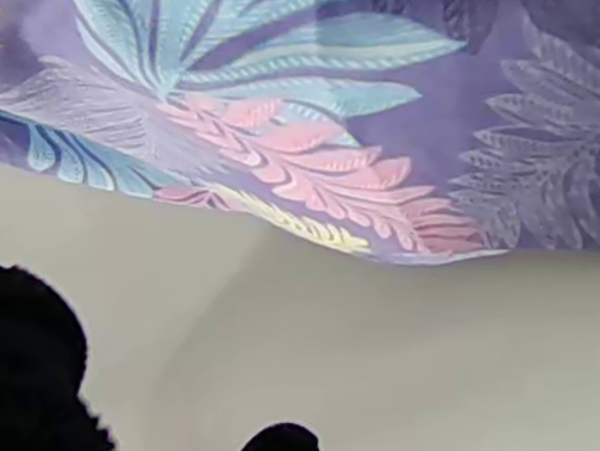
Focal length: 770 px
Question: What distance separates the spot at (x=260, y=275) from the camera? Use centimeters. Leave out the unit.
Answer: 63.5

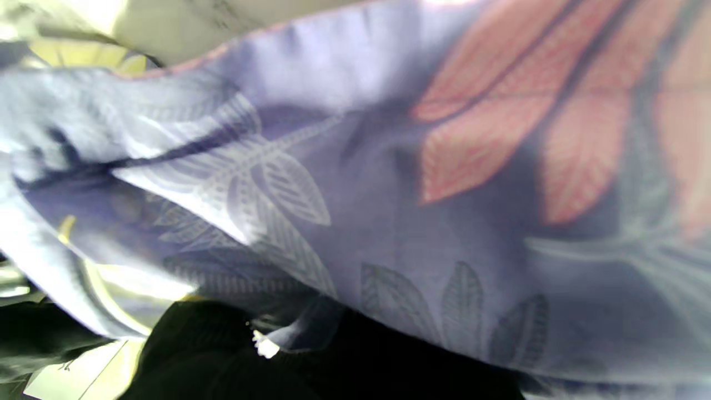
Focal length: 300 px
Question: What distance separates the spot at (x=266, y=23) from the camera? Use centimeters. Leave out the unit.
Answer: 9.2

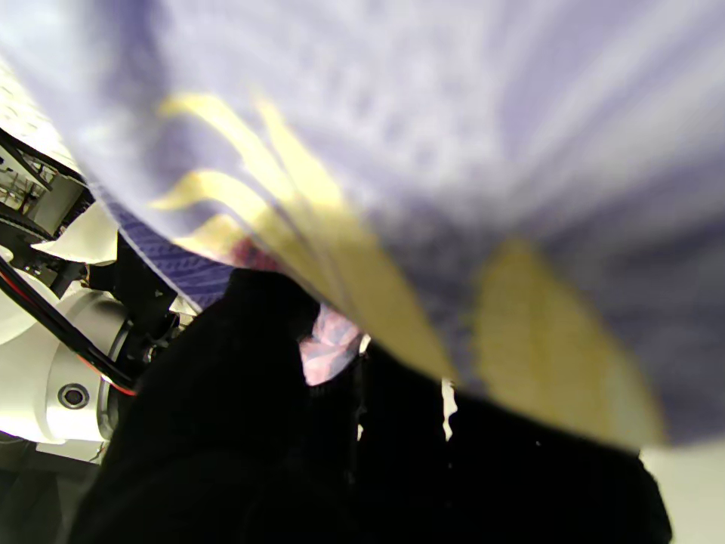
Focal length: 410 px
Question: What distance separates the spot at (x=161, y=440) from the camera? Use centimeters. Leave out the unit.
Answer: 6.0

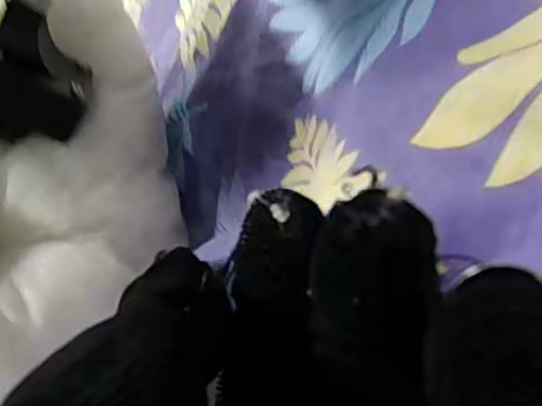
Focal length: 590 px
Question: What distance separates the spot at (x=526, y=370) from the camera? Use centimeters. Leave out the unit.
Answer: 9.2

